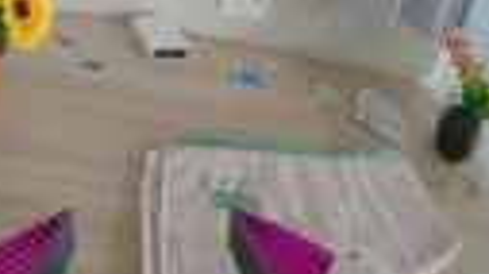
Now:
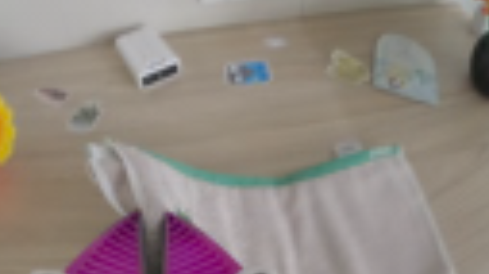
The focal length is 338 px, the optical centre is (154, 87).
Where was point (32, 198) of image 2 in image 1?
[22, 115]
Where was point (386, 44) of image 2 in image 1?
[366, 95]
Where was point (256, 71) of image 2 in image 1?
[252, 78]
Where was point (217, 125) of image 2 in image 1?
[215, 106]
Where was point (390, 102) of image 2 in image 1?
[365, 134]
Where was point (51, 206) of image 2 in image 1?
[41, 126]
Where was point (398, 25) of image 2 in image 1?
[378, 86]
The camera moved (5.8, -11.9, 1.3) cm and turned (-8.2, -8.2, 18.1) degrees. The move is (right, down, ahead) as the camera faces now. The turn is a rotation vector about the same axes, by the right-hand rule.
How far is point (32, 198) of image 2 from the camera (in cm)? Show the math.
In image 1: (22, 115)
Lens distortion: too large to triangulate
Depth by eye ≈ 37.6 cm
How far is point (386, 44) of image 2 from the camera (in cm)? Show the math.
In image 1: (366, 95)
Lens distortion: too large to triangulate
Depth by eye ≈ 44.2 cm
